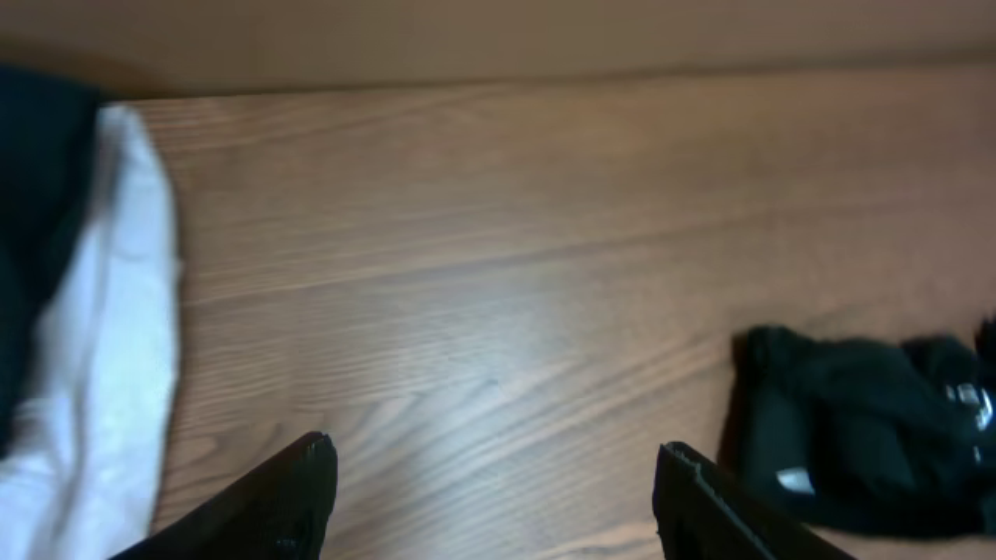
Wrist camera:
[INFO] sideways alignment to the dark cloth seen at (47, 103): Left: 21.3cm.
[INFO] up/down move to align with the dark cloth seen at (47, 103) (tool frame): Up: 4.4cm.
[INFO] the dark cloth seen at (47, 103) camera depth: 23.6cm.
